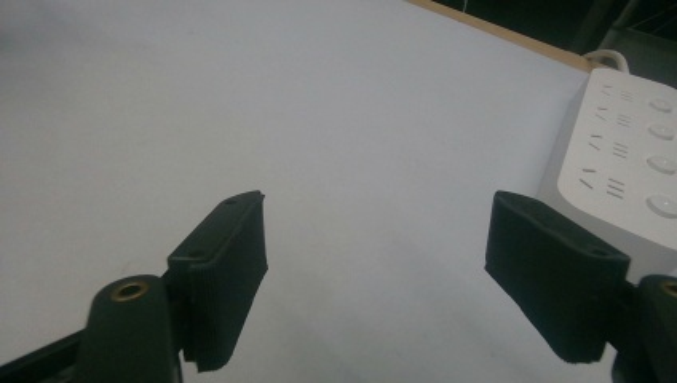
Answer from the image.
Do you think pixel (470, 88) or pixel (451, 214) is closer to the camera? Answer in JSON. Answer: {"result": "pixel (451, 214)"}
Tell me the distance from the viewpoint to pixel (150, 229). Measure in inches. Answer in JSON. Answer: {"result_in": 7.0}
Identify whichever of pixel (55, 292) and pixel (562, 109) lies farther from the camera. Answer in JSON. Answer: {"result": "pixel (562, 109)"}
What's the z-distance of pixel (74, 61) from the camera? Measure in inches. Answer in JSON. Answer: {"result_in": 11.4}
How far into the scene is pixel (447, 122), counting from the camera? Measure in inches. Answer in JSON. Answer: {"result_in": 10.6}
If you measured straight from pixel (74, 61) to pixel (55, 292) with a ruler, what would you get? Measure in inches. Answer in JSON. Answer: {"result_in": 9.0}
